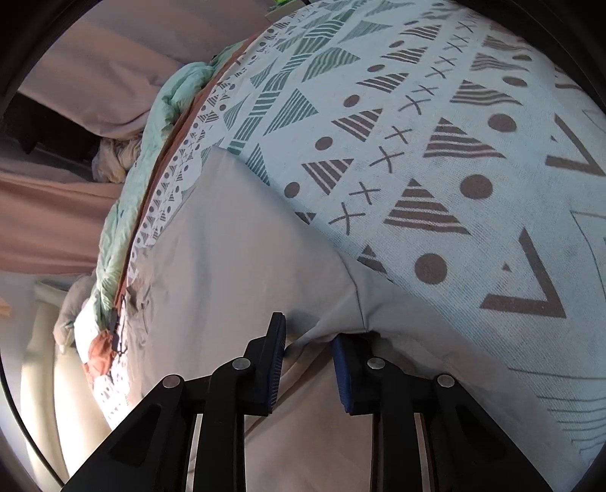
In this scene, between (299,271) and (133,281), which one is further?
(133,281)

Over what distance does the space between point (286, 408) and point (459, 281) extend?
0.114m

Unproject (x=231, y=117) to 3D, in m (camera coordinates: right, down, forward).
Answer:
(-0.114, -0.224, 0.299)

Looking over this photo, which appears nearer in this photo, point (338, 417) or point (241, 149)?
point (338, 417)

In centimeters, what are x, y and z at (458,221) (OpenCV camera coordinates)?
(7.1, -1.9, 9.1)

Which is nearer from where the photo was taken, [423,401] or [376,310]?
[423,401]

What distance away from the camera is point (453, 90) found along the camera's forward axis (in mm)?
95

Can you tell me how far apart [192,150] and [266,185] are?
0.310 metres

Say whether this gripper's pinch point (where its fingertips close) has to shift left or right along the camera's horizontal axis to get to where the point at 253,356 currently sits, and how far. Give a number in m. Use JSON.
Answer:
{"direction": "left", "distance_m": 0.021}

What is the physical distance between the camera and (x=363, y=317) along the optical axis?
0.090 meters

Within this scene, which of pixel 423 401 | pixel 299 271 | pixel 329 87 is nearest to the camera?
pixel 423 401

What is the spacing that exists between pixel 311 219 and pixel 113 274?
94.3cm

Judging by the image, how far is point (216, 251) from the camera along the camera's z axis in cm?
21.1

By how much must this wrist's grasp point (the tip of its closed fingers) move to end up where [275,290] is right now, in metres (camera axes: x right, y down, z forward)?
(-0.019, -0.020, 0.010)

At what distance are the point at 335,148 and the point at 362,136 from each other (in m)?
0.022

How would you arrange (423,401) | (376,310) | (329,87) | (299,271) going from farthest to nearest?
(329,87) → (299,271) → (376,310) → (423,401)

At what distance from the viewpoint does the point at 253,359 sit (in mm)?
82

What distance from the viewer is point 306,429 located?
0.106 meters

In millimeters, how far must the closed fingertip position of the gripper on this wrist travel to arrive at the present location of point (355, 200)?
79

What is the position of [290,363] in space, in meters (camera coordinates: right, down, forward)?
(-0.008, 0.052, 0.112)

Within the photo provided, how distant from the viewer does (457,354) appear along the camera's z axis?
0.071m

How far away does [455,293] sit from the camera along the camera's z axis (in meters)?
0.087

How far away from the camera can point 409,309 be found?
0.282ft

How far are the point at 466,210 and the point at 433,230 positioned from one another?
20 mm

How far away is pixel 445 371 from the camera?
7.1 centimetres

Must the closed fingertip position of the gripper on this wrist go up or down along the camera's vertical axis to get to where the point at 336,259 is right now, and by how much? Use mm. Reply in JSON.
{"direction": "up", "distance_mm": 38}

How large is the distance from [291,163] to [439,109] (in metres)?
0.124
